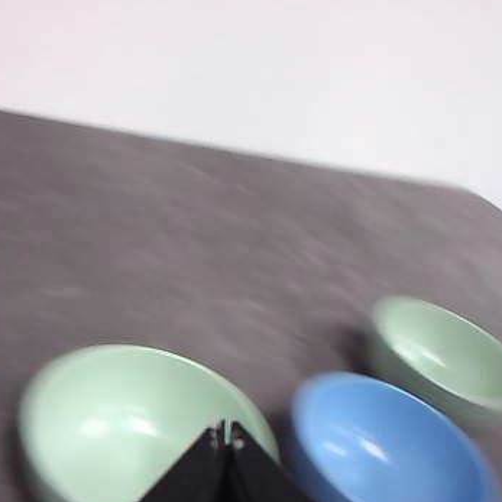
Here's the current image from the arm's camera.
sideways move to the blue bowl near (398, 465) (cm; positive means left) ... -12
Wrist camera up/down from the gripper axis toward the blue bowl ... down
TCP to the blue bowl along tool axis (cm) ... 29
